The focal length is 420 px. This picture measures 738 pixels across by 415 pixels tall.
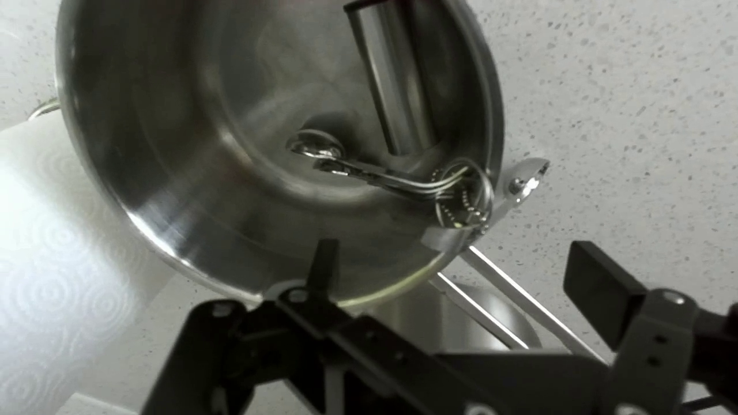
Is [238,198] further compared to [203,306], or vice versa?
[238,198]

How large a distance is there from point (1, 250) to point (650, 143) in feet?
1.074

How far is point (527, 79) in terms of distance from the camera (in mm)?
237

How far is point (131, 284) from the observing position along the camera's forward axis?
222mm

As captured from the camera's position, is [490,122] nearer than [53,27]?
Yes

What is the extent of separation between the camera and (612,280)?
129 millimetres

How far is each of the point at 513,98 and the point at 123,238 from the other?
0.227 metres

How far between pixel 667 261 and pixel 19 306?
1.181 ft

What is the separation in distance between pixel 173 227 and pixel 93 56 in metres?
0.085

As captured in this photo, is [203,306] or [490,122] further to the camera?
[490,122]

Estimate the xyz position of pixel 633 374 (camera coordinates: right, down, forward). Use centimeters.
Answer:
(4.8, 3.1, 7.8)

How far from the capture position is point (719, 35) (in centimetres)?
21.4

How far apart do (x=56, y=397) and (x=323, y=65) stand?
0.668 feet

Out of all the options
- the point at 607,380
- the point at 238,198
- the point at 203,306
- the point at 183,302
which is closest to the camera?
the point at 607,380

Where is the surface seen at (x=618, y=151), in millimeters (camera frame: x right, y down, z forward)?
(146, -34, 251)

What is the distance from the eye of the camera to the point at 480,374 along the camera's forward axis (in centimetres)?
8.8

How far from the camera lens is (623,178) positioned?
0.849 feet

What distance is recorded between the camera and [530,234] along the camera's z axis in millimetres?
288

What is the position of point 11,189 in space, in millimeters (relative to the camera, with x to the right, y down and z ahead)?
(-161, -9, 190)

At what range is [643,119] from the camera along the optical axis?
0.785 feet

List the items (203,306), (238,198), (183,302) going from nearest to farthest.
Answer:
(203,306) < (238,198) < (183,302)

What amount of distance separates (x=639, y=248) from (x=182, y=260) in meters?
0.281

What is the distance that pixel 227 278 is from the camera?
0.212m
